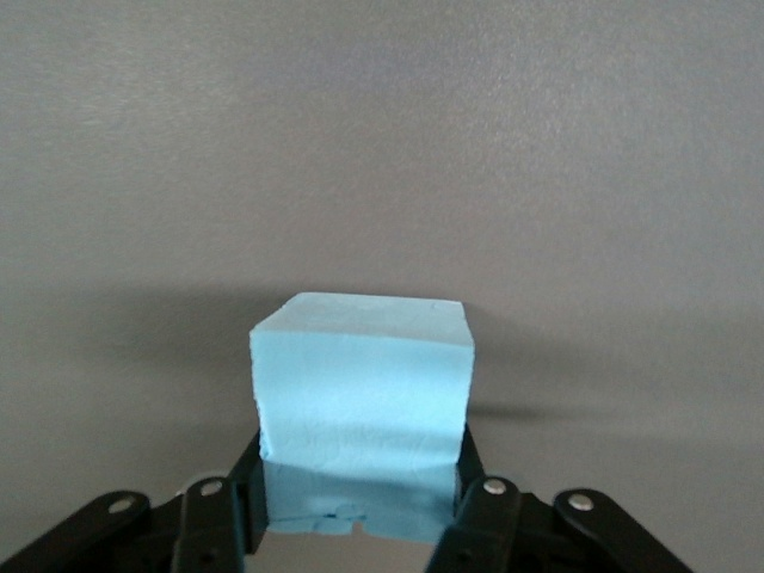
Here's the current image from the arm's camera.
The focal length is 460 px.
Input: What's the distance from my viewpoint to the blue block at 362,376?
Output: Roughly 12.3 cm from the viewpoint.
Input: Could you tell me the width of the blue block at 362,376?
Output: Maybe 5.7 cm.
